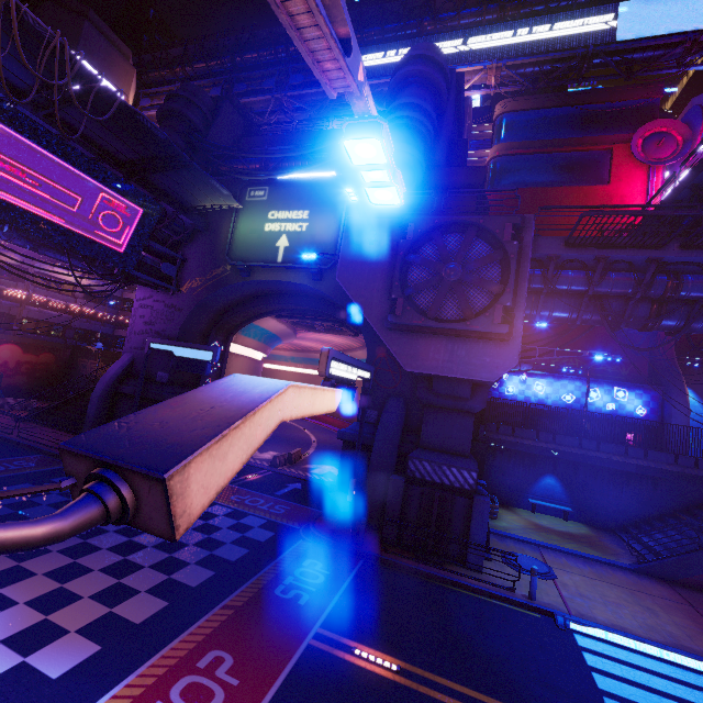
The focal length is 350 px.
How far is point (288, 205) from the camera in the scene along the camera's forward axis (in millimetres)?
21469

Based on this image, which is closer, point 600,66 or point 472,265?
point 472,265

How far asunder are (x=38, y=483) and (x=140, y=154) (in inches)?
627

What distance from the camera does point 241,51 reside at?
148 feet

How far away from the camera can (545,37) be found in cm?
3291

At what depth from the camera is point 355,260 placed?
48.1 ft

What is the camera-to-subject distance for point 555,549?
668 inches

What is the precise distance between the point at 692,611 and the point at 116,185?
102ft

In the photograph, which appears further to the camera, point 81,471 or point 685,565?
point 685,565

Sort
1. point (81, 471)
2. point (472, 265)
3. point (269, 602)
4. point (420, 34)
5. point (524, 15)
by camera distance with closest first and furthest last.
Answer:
point (81, 471) < point (269, 602) < point (472, 265) < point (524, 15) < point (420, 34)

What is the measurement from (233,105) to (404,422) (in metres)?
27.7

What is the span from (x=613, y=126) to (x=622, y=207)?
2868 centimetres

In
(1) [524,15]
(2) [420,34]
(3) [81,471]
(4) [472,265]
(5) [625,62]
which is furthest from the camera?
(2) [420,34]

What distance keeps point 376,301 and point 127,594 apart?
11960 millimetres

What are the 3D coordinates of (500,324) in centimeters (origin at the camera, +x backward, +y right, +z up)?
(-1161, 492, 89)

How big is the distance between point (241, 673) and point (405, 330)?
1056cm

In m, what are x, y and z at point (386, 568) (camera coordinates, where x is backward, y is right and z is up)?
(-13.03, 1.28, -8.04)

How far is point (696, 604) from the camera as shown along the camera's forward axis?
539 inches

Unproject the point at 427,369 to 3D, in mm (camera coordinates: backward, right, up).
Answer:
(-13078, 2840, -674)

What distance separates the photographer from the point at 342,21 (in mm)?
1461

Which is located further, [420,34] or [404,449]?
[420,34]

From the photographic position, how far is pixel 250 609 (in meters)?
9.60

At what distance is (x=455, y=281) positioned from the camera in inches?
493
